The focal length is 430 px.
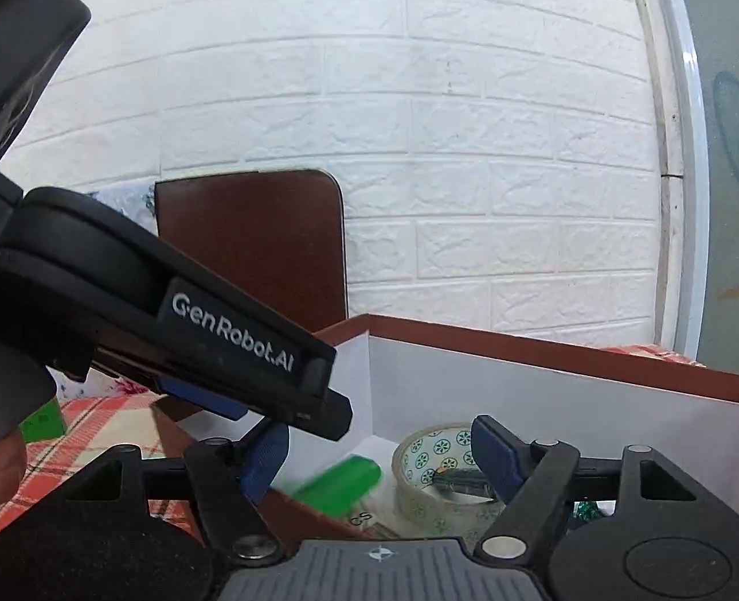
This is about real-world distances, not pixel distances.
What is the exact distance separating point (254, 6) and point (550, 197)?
0.401 metres

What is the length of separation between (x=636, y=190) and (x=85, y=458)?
2.224 feet

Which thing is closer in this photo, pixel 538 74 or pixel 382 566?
pixel 382 566

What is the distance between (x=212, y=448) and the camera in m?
0.091

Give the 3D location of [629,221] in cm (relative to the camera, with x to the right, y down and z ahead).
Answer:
(33.1, -10.5, 46.6)

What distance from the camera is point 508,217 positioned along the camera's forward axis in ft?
1.475

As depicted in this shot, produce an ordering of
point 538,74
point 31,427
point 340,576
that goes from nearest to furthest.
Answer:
point 340,576, point 31,427, point 538,74

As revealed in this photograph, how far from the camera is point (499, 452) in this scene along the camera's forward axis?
10.6cm

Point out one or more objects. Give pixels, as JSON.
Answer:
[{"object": "box", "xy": [550, 361]}, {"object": "tape", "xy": [436, 466]}]

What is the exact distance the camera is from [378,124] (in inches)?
16.46

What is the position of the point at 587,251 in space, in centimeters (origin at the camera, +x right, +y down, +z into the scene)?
(26.4, -6.2, 46.7)

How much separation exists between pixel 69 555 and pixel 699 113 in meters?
0.698

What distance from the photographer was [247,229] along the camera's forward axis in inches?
15.93

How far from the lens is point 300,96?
0.404 metres

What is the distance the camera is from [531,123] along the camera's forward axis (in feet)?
1.420

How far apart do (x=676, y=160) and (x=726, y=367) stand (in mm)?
344

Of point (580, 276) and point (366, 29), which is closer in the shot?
point (366, 29)

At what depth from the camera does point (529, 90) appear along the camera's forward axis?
42.5 centimetres
